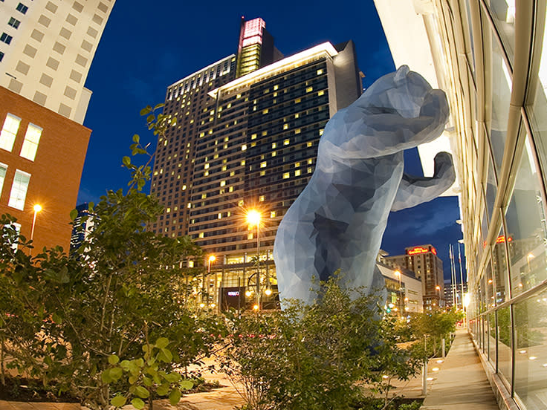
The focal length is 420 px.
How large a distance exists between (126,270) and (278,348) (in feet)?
9.53

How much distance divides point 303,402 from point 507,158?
298cm

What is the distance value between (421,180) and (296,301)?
21.8 feet

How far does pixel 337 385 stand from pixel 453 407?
2.49 meters

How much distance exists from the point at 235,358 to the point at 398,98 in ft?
23.1

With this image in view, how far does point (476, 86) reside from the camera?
5031 millimetres

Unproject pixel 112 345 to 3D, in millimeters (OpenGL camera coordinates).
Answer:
(-1131, -990, -2935)

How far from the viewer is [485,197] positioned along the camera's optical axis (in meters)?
6.92

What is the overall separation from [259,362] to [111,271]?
2739mm

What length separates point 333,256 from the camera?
10.3 meters

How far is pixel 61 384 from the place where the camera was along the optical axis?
2.76 m

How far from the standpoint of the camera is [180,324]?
3044mm

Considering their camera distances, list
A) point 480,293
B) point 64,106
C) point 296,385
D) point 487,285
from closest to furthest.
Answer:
point 296,385, point 487,285, point 480,293, point 64,106

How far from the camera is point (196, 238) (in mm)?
3082

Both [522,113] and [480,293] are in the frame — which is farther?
[480,293]

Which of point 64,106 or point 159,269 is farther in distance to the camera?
point 64,106

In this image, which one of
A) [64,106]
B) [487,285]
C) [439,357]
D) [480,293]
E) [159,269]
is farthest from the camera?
[64,106]

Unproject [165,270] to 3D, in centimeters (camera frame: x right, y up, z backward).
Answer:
(-83, -51, -323)

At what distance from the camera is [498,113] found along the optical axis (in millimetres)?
3818

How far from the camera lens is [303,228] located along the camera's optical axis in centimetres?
1056

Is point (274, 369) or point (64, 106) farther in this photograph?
point (64, 106)

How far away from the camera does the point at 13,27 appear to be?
3412 centimetres

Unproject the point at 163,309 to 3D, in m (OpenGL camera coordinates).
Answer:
(-1.02, -0.96, -3.86)
